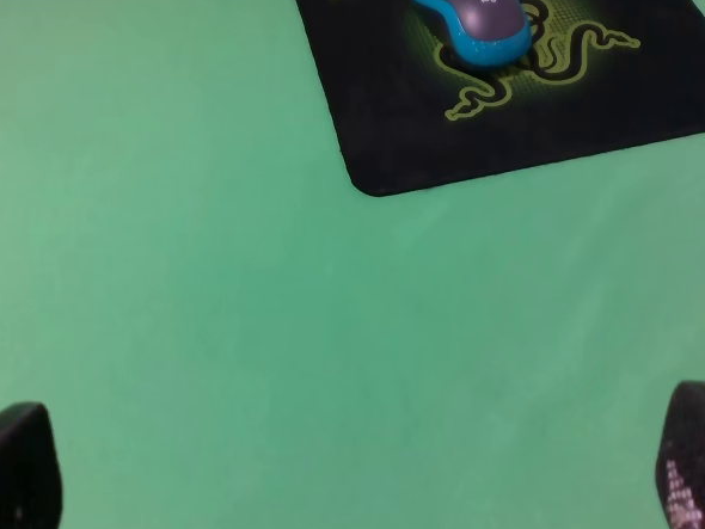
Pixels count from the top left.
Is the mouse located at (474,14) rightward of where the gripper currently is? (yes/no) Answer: yes
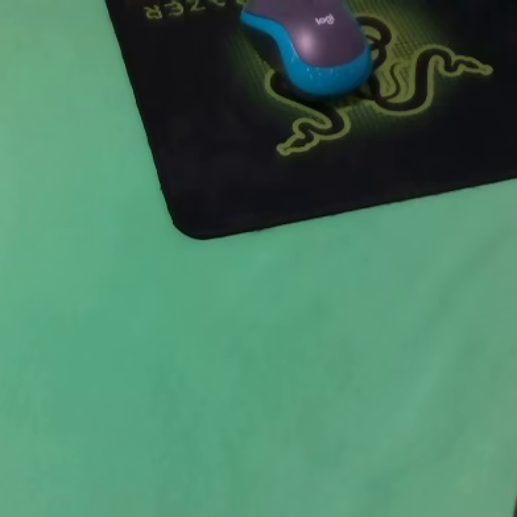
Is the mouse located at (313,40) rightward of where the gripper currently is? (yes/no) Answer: yes
